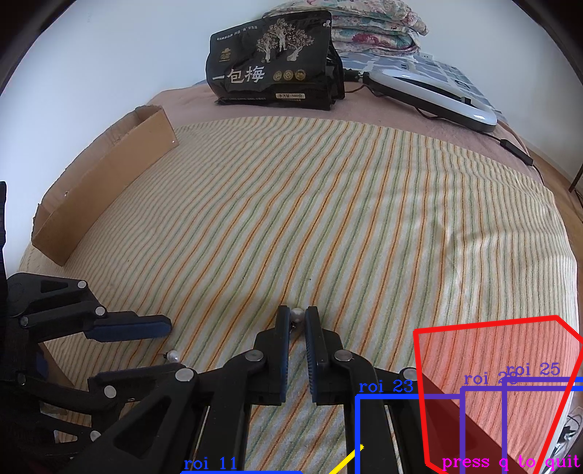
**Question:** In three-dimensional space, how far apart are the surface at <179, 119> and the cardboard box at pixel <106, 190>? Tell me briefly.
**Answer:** It's about 0.22 m.

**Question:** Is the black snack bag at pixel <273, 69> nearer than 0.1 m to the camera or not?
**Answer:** No

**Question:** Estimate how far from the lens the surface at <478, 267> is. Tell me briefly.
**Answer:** Somewhere near 0.12 m.

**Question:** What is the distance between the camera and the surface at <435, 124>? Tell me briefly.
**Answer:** It's 0.22 m away.

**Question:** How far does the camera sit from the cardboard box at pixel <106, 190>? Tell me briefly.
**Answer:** Estimated at 0.20 m.

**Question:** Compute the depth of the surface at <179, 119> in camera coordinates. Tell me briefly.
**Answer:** Close to 0.33 m.

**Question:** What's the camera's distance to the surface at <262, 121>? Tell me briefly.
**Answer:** 0.25 m, roughly.

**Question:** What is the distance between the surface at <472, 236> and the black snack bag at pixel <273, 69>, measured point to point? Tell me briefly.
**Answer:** ~0.32 m

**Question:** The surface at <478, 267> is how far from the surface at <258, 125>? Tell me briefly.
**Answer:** Approximately 0.27 m.

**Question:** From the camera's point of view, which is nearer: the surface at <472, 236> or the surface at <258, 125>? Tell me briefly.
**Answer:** The surface at <472, 236> is closest.

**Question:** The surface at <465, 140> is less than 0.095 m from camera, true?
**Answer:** No

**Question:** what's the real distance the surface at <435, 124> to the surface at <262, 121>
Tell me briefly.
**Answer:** Looks like 0.24 m.

